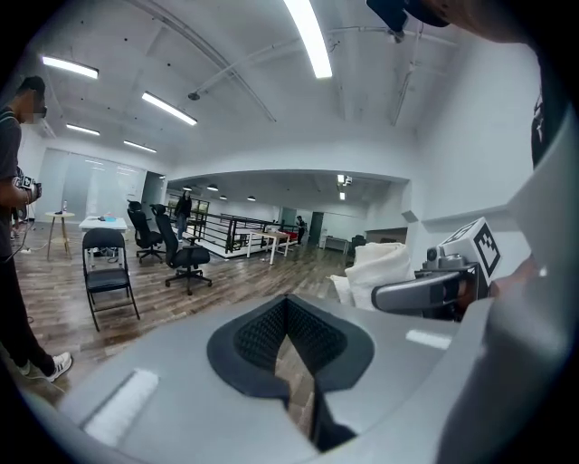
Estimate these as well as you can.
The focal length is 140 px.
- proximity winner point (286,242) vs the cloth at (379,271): cloth at (379,271)
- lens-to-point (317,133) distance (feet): 7.6
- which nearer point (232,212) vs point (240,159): point (240,159)
